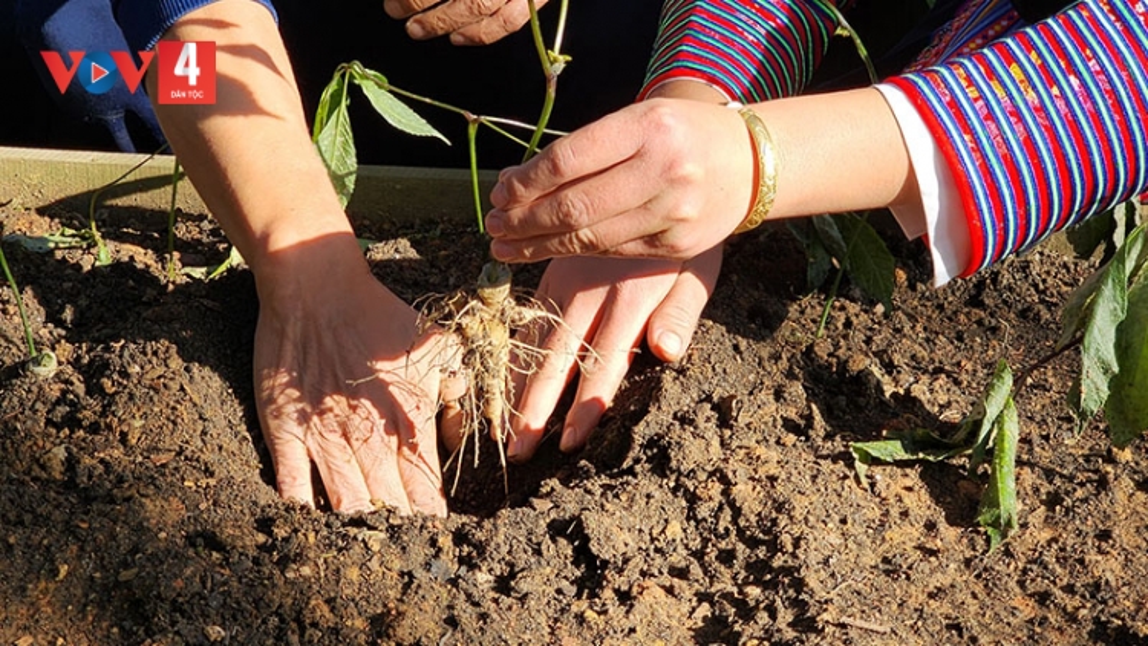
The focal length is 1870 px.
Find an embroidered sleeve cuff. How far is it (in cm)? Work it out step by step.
Location: (932, 193)
Edges: (899, 89), (954, 276)
Size in pixels = sqrt((954 - 899)^2 + (276 - 89)^2) = 195 px
Physical size ≈ 11.9 cm
Depth = focal length * physical size / size in pixels = 1870 * 11.9 / 195 = 114.1 cm
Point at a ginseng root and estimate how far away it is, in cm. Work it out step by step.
Location: (490, 351)
Edges: (456, 482), (493, 262)
Size in pixels = sqrt((493 - 456)^2 + (482 - 262)^2) = 223 px
Physical size ≈ 14.7 cm
Depth = focal length * physical size / size in pixels = 1870 * 14.7 / 223 = 123.3 cm
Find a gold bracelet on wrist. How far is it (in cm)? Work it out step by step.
Location: (759, 170)
Edges: (755, 112), (759, 224)
Size in pixels = sqrt((759 - 755)^2 + (224 - 112)^2) = 112 px
Physical size ≈ 6.5 cm
Depth = focal length * physical size / size in pixels = 1870 * 6.5 / 112 = 108.5 cm
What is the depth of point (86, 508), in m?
1.143
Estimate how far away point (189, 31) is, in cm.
126.3
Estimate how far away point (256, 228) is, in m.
1.257
